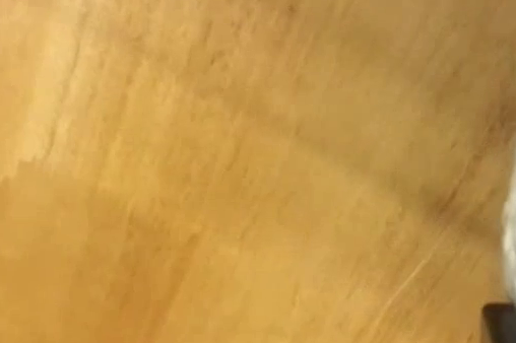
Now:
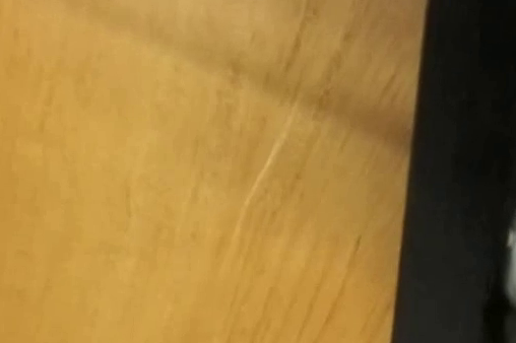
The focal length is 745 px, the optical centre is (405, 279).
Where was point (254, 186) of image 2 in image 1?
[397, 291]
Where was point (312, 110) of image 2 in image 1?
[455, 239]
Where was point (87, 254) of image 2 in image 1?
[249, 333]
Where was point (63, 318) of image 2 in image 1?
out of view
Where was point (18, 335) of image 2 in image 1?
out of view
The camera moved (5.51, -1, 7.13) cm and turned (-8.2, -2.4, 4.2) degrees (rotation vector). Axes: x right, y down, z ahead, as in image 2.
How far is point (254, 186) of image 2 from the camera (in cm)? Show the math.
In image 1: (397, 291)
Lens distortion: small
Corrected for the turn = (397, 291) rotated by (8.2, 2.4, -4.2) degrees = (425, 183)
Parallax in x = 425 - 254 = 171 px
Pixels from centre = 425 - 405 = 20 px
Depth = (focal length * move right - pixels from centre * move ahead) / parallax = (745 * 5.51 - 20 * 7.13) / 171 = (4104.95 - 142.6) / 171 = 3962.35 / 171 = 23.2 cm
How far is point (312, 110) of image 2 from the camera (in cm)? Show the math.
In image 1: (455, 239)
Lens distortion: small
Corrected for the turn = (455, 239) rotated by (8.2, 2.4, -4.2) degrees = (481, 125)
Parallax in x = 481 - 312 = 169 px
Pixels from centre = 481 - 405 = 76 px
Depth = (focal length * move right - pixels from centre * move ahead) / parallax = (745 * 5.51 - 76 * 7.13) / 169 = (4104.95 - 541.88) / 169 = 3563.07 / 169 = 21.1 cm
